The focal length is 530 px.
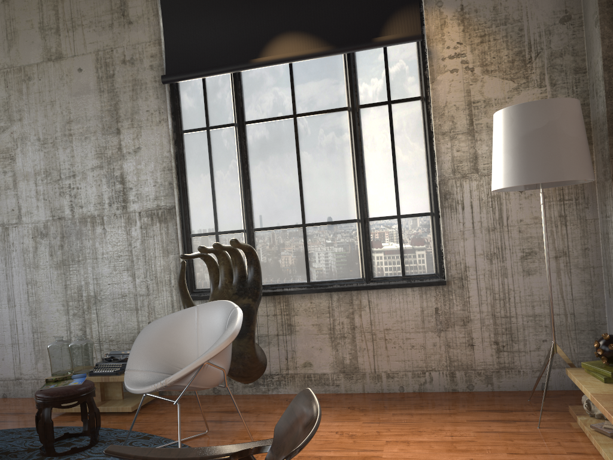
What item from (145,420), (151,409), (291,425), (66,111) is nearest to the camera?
(291,425)

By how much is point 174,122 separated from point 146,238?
3.90 feet

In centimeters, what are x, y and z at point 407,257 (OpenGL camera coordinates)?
(91, -9, -481)

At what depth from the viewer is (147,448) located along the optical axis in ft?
7.71

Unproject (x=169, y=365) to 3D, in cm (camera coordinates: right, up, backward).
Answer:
(-99, -85, -383)

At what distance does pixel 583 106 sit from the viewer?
4335 millimetres

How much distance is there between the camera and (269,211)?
5.10m

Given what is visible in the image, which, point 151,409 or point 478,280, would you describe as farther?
point 151,409

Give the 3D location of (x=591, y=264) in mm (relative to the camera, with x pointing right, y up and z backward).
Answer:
(2339, -142, -4350)

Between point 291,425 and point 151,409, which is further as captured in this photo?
point 151,409

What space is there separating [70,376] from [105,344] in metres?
1.27

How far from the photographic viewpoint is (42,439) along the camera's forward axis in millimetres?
3840

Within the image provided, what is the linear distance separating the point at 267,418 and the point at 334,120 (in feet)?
8.89

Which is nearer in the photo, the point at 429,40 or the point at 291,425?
the point at 291,425

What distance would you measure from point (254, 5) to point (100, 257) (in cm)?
290

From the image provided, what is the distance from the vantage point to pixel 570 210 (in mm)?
4378

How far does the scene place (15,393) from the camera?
18.8 ft

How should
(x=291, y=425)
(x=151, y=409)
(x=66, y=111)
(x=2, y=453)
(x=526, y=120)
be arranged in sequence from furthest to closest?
(x=66, y=111) > (x=151, y=409) > (x=2, y=453) > (x=526, y=120) > (x=291, y=425)

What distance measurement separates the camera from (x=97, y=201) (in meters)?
5.42

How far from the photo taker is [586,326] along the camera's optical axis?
4.37m

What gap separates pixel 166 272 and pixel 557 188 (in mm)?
3654

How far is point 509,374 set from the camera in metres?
4.53

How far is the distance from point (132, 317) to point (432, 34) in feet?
12.8
